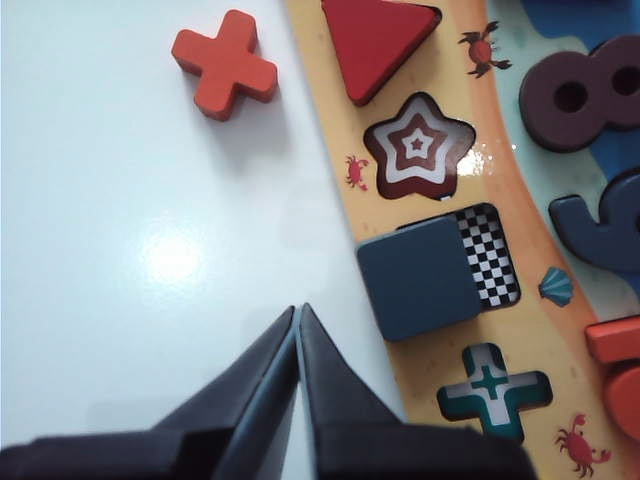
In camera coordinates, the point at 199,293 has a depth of 16.7 cm.
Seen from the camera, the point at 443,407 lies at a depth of 15.4 cm.
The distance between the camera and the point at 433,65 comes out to 14.5 cm.
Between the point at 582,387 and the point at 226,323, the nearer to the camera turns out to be the point at 582,387.
